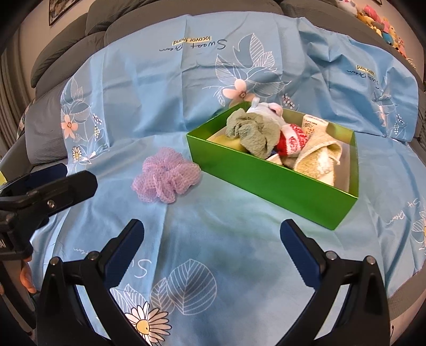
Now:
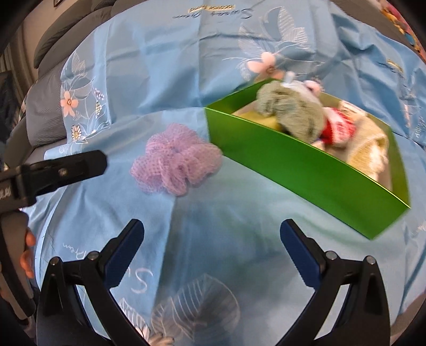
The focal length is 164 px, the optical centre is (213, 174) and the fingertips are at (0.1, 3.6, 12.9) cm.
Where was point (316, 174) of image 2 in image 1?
[271, 181]
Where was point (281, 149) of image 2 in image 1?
[243, 164]
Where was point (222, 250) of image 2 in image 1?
[203, 241]
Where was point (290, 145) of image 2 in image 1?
[249, 161]
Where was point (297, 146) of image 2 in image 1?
[254, 161]
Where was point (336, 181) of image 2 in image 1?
[288, 184]
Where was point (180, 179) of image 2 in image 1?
[169, 191]
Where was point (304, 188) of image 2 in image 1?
[267, 192]
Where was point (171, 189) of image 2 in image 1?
[163, 199]
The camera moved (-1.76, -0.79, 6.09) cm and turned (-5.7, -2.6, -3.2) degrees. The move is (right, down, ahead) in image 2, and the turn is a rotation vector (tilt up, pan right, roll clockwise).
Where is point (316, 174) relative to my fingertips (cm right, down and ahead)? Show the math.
In image 1: (271, 181)
Lens distortion: too large to triangulate
Depth by eye ≈ 13.9 cm
Right of the camera ≈ 10.1 cm
Down from the camera ≈ 0.1 cm
Offset = (right, down, depth) - fingertips = (10.1, 0.1, 13.9) - (0.1, 3.6, 12.9) = (10.0, -3.5, 1.0) cm
Is that point where the fingertips would close? no
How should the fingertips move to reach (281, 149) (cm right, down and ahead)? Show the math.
In image 1: (243, 164)
Lens distortion: too large to triangulate
Depth by eye ≈ 15.5 cm
Right of the camera ≈ 6.8 cm
Down from the camera ≈ -2.5 cm
Offset = (right, down, depth) - fingertips = (6.8, -2.5, 15.5) - (0.1, 3.6, 12.9) = (6.7, -6.1, 2.6) cm
Is that point where the fingertips would close? no
